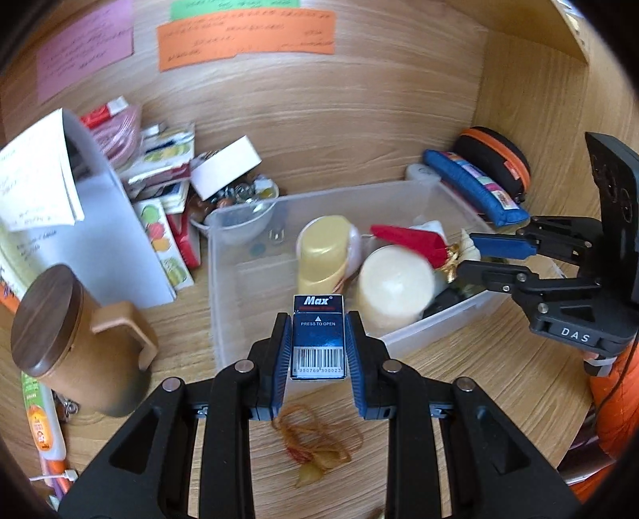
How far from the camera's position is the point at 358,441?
0.477ft

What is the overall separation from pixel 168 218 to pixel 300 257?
13.9 centimetres

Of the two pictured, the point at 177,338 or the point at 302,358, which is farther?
the point at 177,338

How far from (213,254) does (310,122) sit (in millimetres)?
222

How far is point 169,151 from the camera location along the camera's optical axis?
0.554 feet

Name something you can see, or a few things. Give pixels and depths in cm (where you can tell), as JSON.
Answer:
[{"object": "yellow bottle", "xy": [324, 252], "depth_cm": 13.5}, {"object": "clear plastic bin", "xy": [224, 280]}, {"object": "cream round tub", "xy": [393, 288], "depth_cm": 15.7}, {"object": "red pouch", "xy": [407, 240], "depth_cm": 16.5}, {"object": "counter", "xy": [496, 359], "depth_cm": 18.6}, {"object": "lidded wooden mug", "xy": [60, 335]}]

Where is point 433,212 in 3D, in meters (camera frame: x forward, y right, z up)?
(0.281, 0.143, 0.057)

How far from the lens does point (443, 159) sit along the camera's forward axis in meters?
0.358

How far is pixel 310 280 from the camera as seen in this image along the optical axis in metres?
0.149

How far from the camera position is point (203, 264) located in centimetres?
26.1

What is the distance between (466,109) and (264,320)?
1.640 ft

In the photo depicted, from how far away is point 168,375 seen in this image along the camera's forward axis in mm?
169

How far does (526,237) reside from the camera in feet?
0.443

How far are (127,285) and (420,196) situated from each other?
34.6 centimetres

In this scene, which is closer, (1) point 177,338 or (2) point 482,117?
(1) point 177,338

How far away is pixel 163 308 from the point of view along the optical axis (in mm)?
217

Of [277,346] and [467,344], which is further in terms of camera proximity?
[467,344]

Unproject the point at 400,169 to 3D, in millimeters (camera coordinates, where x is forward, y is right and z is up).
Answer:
(402, 145, 160)
